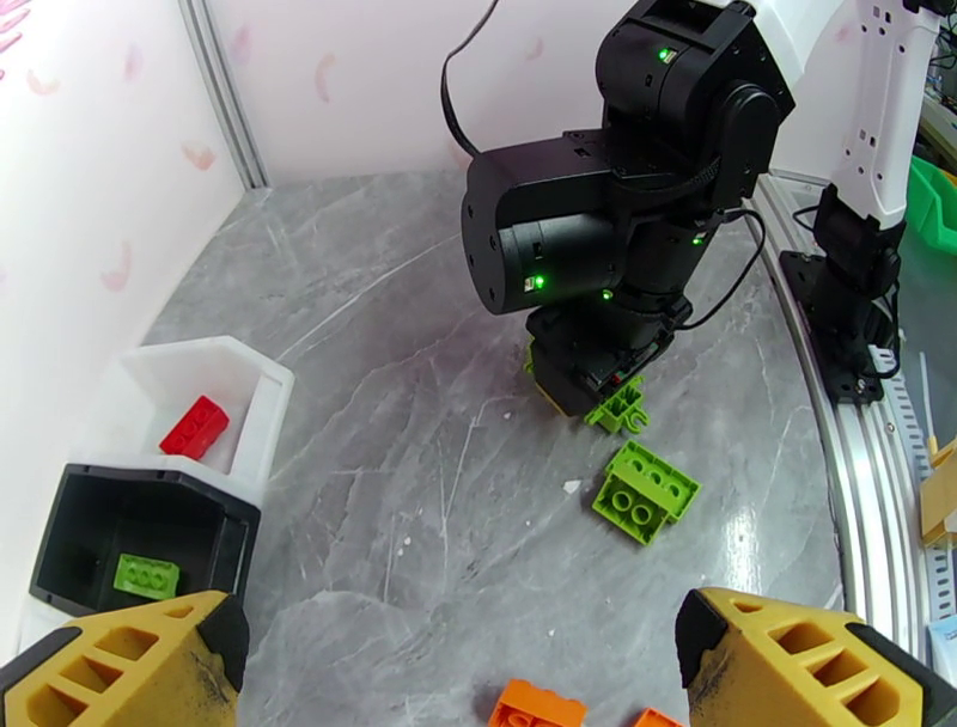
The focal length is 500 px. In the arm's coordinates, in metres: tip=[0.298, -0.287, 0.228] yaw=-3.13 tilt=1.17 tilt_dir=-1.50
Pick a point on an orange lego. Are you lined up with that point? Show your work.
Orange lego: at (526, 706)
Where the gripper would land if it went straight down: (517, 685)
Offset right in the picture ≈ 0.005 m
Offset up in the picture ≈ -0.013 m
Picture right, in the arm's axes = (cos(yaw), sin(yaw)) = (cos(-3.13), sin(-3.13)) = (-1.000, -0.012)
Picture up, in the arm's axes = (-sin(yaw), cos(yaw)) = (0.012, -1.000)
Move = offset right × picture right + offset up × picture up = 0.005 × (-1.000, -0.012) + (-0.013) × (0.012, -1.000) = (-0.005, 0.013) m
Goal = tip + move = (0.298, -0.287) + (-0.005, 0.013) = (0.293, -0.274) m
Length of the move = √((-0.005)² + 0.013²) = 0.014 m
Lined up (within 0.02 m)? 0.014 < 0.02, so yes
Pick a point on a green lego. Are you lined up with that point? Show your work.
Green lego: at (141, 576)
Where the gripper would land if it went straight down: (517, 685)
Offset right in the picture ≈ -0.283 m
Offset up in the picture ≈ 0.055 m
Picture right, in the arm's axes = (cos(yaw), sin(yaw)) = (cos(-3.13), sin(-3.13)) = (-1.000, -0.012)
Picture up, in the arm's axes = (-sin(yaw), cos(yaw)) = (0.012, -1.000)
Move = offset right × picture right + offset up × picture up = -0.283 × (-1.000, -0.012) + 0.055 × (0.012, -1.000) = (0.284, -0.052) m
Goal = tip + move = (0.298, -0.287) + (0.284, -0.052) = (0.582, -0.339) m
Length of the move = √(0.284² + (-0.052)²) = 0.289 m
Lined up (within 0.02 m)? 0.289 ≥ 0.02, so no
